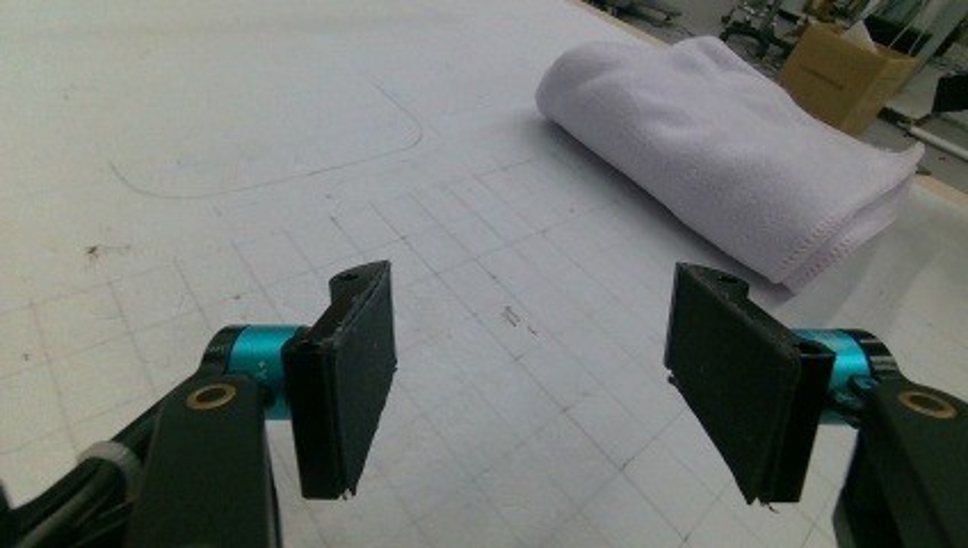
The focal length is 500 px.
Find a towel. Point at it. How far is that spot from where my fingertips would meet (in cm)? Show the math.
Where the fingertips would meet: at (529, 301), depth ≈ 11.2 cm
Towel: at (788, 190), depth ≈ 21.8 cm
Ahead = object depth − fingertip depth = 21.8 − 11.2 = 10.6 cm
Right of the fingertips ≈ 12.5 cm
Down from the fingertips ≈ -4.3 cm
Distance = √(ahead² + right² + down²) = √(10.6² + 12.5² + (-4.3)²) = 16.9 cm
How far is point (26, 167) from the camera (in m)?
0.19
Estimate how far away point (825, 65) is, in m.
2.33
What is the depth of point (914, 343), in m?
0.23
